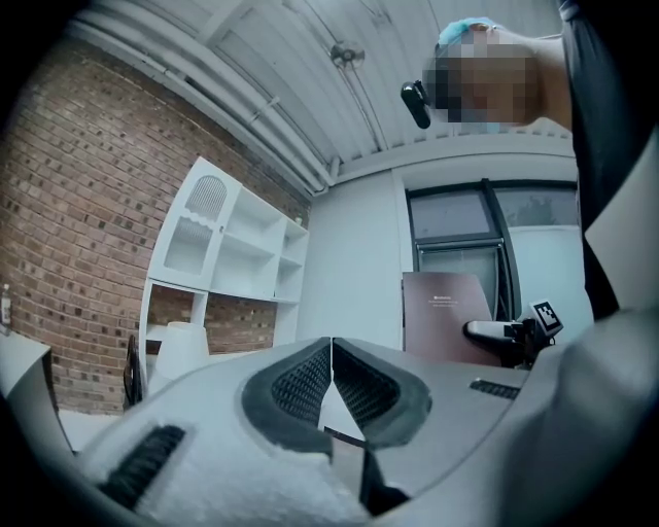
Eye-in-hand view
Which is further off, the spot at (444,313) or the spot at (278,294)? Comparing the spot at (278,294) and the spot at (444,313), the more distant object is the spot at (278,294).
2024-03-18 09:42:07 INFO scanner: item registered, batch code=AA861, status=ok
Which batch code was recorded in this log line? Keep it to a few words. Batch code AA861
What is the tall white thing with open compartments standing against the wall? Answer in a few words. A shelving cabinet
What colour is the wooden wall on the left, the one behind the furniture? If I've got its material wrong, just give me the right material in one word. Brick
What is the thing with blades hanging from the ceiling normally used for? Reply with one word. Cooling
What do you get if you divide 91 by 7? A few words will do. It makes 13
